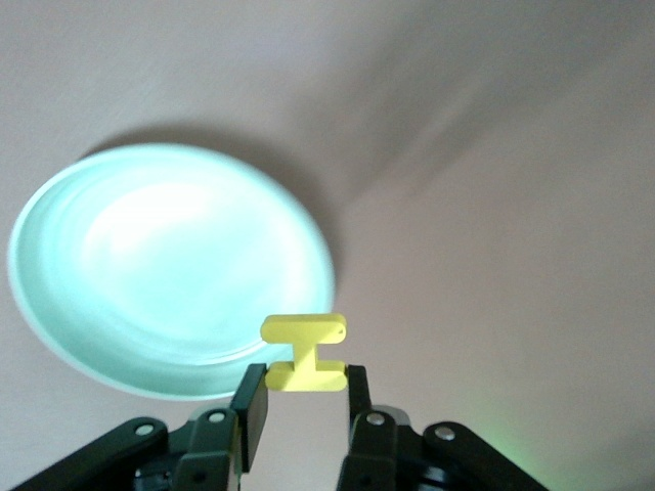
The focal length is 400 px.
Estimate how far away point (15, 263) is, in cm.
23.5
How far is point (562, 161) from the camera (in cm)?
27.0
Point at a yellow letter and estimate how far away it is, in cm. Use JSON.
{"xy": [304, 355], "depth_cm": 14.6}
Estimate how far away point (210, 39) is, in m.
0.212
